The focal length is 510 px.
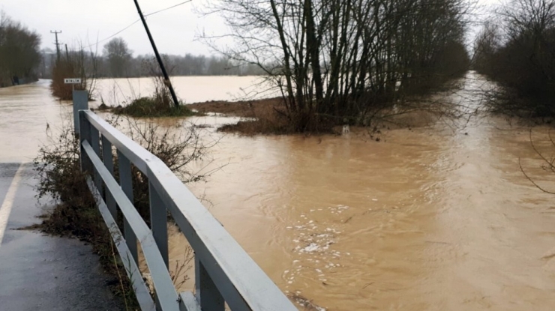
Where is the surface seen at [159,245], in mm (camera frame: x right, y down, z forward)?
(-555, 423, 2385)

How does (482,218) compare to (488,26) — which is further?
(488,26)

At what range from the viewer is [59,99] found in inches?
1281

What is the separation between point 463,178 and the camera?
9.87 metres

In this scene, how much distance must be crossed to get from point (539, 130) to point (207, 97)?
27072 mm

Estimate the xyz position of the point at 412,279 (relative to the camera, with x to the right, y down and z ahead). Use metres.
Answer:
(1.35, 1.24, 5.06)

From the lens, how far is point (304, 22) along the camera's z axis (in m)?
15.0

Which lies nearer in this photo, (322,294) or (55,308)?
(55,308)

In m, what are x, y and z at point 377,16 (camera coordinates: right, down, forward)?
(3.00, -4.18, 15.23)

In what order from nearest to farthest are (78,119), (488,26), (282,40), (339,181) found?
(78,119) → (339,181) → (282,40) → (488,26)

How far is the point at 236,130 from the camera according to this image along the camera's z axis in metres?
17.2

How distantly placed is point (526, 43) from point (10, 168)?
17.0 metres

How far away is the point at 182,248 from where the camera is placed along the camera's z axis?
18.7 feet

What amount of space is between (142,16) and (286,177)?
15.7 meters

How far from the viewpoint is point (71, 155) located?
650cm

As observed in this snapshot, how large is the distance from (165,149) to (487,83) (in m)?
18.1

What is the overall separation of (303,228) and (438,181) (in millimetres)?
3923

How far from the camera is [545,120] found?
18375 mm

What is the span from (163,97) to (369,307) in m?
20.3

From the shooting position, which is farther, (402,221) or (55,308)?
(402,221)

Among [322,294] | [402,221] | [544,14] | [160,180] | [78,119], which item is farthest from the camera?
[544,14]

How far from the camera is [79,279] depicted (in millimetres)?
3934

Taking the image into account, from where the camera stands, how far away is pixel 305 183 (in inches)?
373
